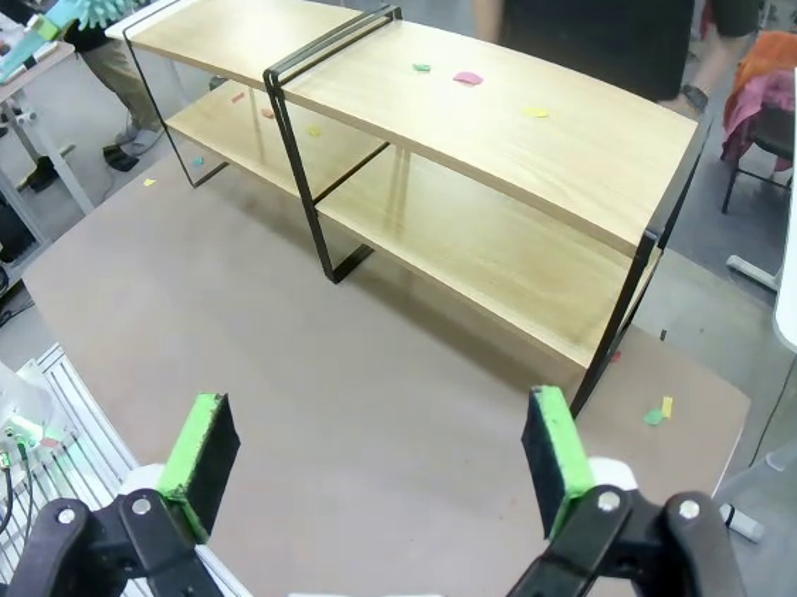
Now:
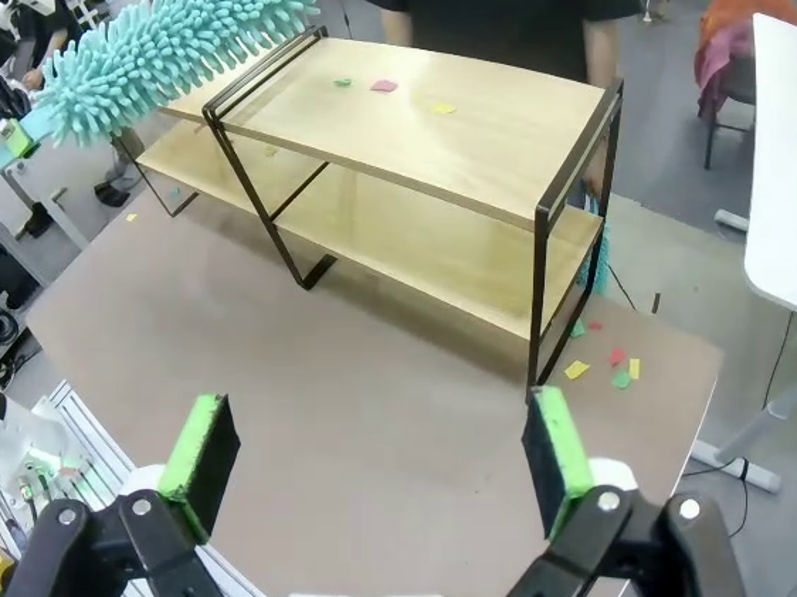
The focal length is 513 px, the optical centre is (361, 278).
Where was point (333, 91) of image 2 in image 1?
[411, 75]
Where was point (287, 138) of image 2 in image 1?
[359, 116]
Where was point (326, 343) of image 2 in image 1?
[352, 343]
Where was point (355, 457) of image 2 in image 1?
[373, 468]
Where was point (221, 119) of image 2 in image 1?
[283, 87]
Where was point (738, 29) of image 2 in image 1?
[773, 78]
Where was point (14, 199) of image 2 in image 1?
[20, 150]
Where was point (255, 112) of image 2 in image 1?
[322, 85]
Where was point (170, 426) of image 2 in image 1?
[172, 411]
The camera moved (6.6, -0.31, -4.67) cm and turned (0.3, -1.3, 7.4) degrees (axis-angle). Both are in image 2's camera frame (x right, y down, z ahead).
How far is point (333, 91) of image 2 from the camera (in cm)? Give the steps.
Same point in image 1: (411, 75)
Lens distortion: too large to triangulate
Depth: about 54.4 cm
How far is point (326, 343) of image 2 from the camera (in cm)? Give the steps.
Same point in image 1: (352, 343)
Lens distortion: small
Corrected for the turn = (352, 343) rotated by (-0.3, 1.3, -7.4) degrees = (372, 346)
Shift in x = 372 - 326 = 46 px
Pixels from centre = 372 - 361 = 11 px
Depth = (focal length * move right - pixels from centre * move ahead) / shift = (513 * 6.6 - 11 * (-4.67)) / 46 = (3385.8 - (-51.37)) / 46 = 3437.17 / 46 = 74.7 cm
